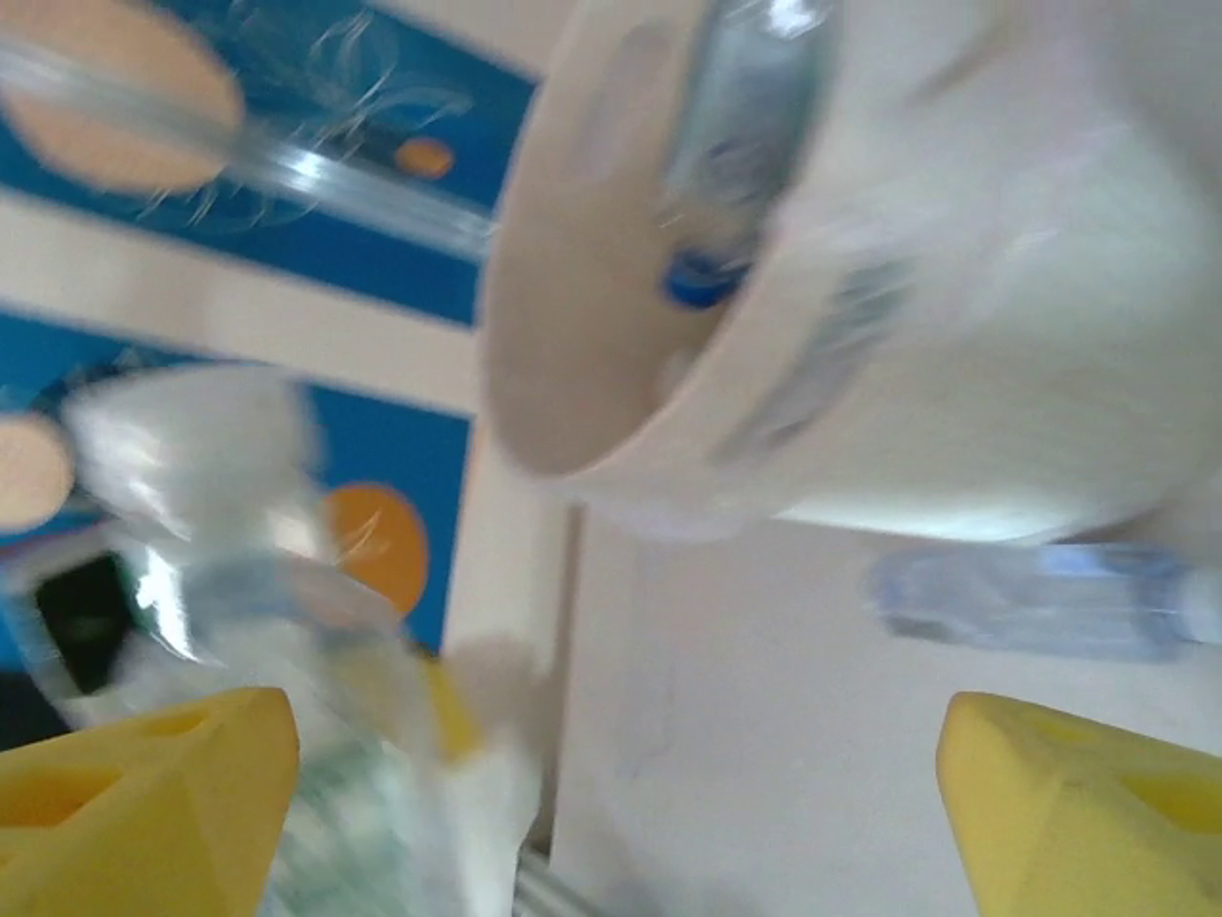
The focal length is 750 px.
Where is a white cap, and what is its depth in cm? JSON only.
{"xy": [1203, 583], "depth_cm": 31.3}
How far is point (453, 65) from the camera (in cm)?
69.7
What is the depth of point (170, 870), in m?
0.069
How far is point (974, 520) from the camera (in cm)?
34.4
